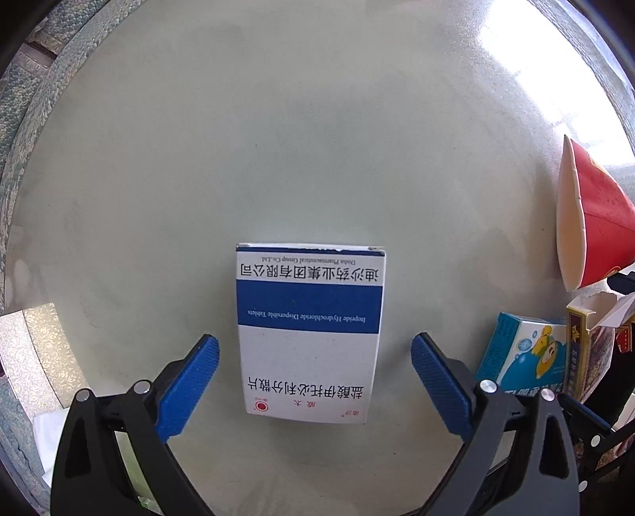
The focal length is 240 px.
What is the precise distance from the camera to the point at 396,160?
0.304 ft

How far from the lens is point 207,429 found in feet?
0.385

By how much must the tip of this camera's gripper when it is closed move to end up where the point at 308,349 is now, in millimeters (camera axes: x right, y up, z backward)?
(-1, 6, 50)

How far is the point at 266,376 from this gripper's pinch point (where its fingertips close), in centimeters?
5.0

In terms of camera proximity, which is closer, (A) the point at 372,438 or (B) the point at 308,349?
(B) the point at 308,349

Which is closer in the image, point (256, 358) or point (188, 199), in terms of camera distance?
point (256, 358)

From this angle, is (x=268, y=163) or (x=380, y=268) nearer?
(x=380, y=268)

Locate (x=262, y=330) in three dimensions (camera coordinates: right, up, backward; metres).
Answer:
(-0.018, -0.022, -0.081)

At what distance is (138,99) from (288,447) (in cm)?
23.8

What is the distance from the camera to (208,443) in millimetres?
120

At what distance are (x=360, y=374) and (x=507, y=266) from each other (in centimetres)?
8.7

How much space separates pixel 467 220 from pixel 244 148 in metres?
0.105

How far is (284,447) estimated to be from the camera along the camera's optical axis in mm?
113

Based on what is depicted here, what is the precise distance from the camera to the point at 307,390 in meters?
0.083

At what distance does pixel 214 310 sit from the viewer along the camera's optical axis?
10.7 cm

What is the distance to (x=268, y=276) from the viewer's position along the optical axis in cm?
7.8

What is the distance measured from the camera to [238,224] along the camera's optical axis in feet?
0.334

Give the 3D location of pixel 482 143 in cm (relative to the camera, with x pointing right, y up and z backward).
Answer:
(8.2, 6.0, -8.7)

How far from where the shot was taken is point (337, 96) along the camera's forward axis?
3.61 inches

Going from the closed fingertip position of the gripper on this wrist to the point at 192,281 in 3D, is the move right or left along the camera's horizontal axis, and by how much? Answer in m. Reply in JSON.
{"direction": "left", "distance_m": 0.058}

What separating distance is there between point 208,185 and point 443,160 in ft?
0.354

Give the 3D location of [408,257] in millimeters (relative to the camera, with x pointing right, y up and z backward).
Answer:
(40, 4, -96)

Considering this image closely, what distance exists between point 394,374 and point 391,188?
8.4 centimetres

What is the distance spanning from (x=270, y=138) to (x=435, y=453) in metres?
0.199

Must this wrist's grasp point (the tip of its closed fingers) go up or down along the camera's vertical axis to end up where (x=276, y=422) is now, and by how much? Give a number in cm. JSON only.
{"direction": "down", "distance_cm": 4.9}
